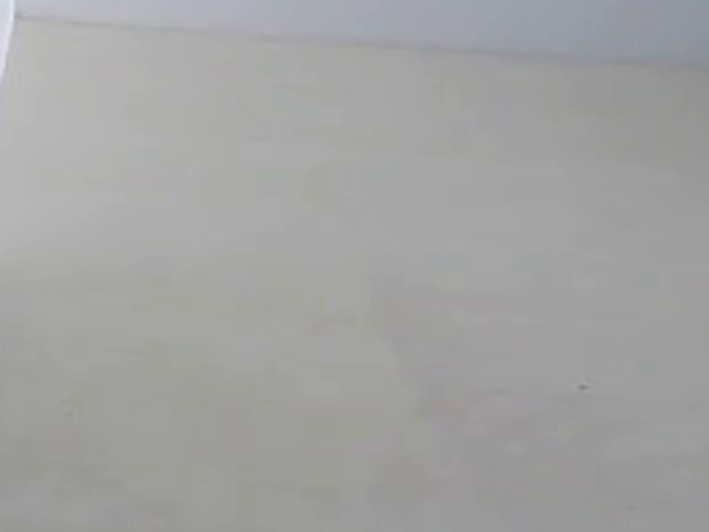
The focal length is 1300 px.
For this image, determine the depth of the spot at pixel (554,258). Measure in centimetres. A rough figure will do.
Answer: 52cm
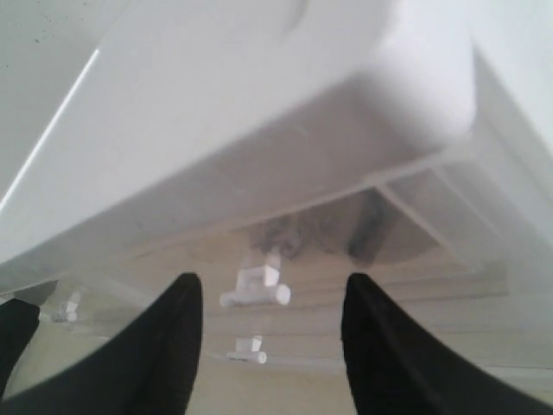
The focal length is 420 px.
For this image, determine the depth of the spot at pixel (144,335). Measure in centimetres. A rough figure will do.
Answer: 8cm
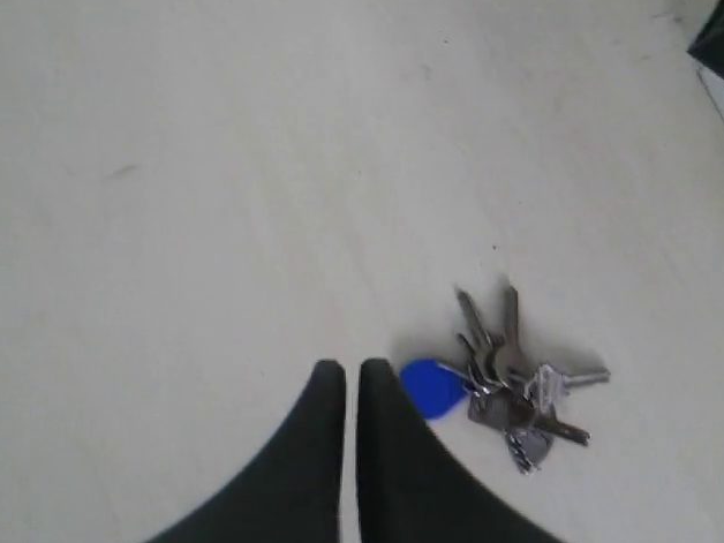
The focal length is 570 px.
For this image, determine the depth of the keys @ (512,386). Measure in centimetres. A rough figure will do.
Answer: 29cm
